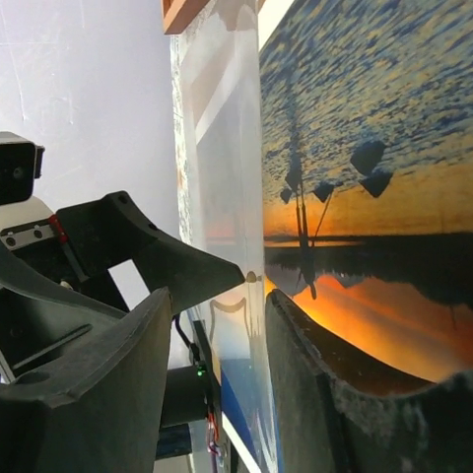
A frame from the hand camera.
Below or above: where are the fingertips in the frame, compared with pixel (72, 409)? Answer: Above.
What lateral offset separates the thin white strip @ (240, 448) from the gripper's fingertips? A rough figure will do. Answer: 2 cm right.
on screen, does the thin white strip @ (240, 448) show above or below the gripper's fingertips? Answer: Below.
